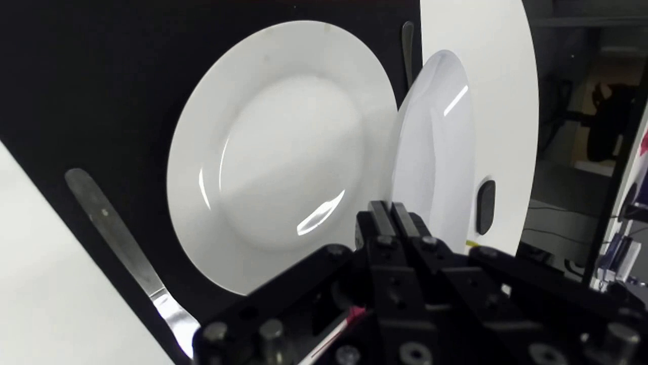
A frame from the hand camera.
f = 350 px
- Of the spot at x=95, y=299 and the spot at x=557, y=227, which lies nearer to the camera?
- the spot at x=95, y=299
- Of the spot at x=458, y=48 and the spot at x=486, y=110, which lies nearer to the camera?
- the spot at x=458, y=48
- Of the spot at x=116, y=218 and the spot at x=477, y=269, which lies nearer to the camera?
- the spot at x=477, y=269
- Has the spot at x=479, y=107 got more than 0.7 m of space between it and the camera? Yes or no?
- no
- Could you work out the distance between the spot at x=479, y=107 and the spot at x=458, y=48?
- 0.118 m
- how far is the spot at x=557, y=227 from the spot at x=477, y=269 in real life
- 2.666 m
